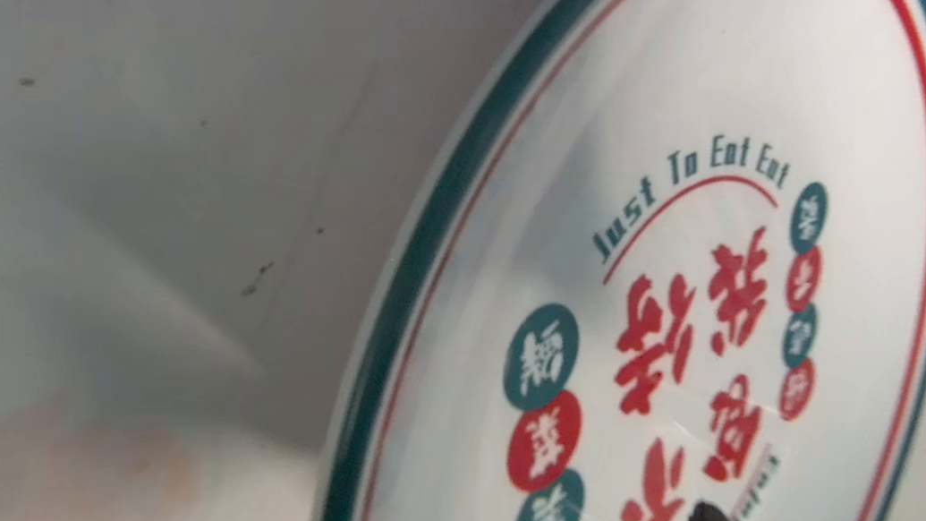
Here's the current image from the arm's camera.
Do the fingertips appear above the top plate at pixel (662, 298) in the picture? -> no
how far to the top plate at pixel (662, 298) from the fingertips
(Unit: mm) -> 53 millimetres
